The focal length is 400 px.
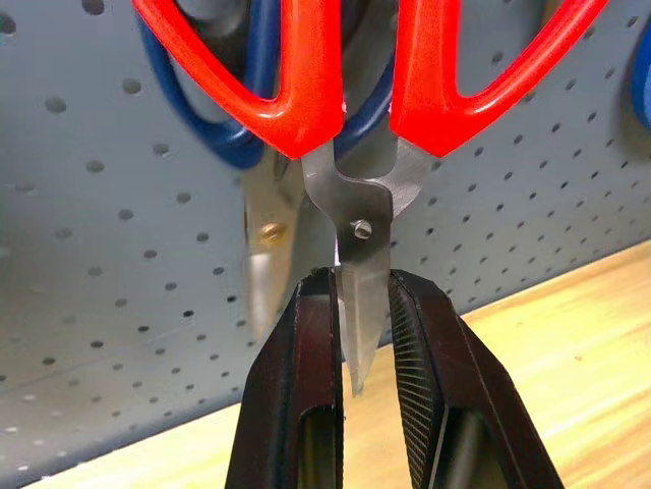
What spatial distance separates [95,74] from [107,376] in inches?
7.30

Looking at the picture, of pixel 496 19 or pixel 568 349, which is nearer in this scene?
pixel 496 19

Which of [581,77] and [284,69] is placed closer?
[284,69]

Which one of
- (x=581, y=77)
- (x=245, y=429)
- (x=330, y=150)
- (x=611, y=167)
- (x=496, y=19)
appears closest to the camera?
(x=245, y=429)

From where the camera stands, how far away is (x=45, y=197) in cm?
15.7

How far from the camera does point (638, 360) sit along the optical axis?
0.933 feet

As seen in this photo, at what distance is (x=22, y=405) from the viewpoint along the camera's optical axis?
0.238 metres

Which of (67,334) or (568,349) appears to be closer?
(67,334)

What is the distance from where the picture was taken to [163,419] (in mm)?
294

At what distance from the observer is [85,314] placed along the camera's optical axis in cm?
20.5

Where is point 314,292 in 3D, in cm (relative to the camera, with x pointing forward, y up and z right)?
(8.3, -0.9, -0.2)

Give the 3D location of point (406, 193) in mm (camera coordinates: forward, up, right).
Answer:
(95, 13, 20)

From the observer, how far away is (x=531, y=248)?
0.991 feet

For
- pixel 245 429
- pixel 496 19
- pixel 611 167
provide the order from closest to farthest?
1. pixel 245 429
2. pixel 496 19
3. pixel 611 167

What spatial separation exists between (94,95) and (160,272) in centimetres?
9.1

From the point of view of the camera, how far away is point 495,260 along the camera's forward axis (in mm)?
296

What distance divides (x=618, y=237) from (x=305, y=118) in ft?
1.212

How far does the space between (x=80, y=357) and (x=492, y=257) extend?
27.6 cm

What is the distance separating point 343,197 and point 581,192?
0.254 m

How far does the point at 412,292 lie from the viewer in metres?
0.084

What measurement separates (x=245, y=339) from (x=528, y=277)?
232mm

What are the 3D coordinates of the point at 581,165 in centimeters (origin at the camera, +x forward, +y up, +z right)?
(25.5, 5.3, 16.6)

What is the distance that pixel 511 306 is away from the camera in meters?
0.323
